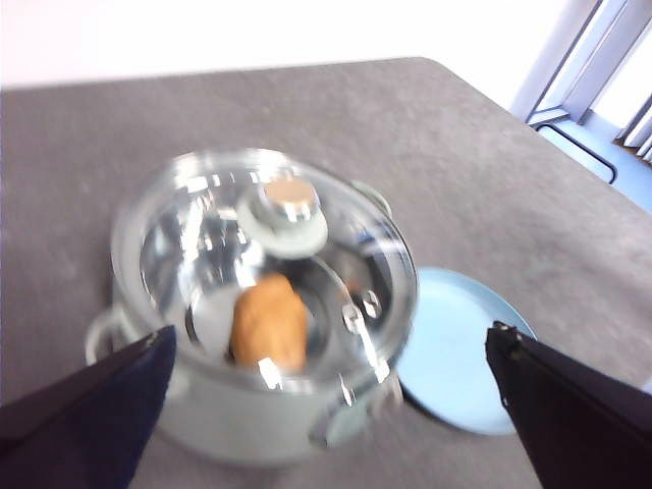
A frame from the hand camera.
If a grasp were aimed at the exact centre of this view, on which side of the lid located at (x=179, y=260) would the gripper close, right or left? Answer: Right.
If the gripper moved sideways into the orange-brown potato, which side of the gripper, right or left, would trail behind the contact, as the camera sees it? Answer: Right.
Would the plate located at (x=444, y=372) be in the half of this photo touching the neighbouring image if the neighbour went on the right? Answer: Yes.
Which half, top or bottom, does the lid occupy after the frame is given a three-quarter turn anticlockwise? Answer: Top.
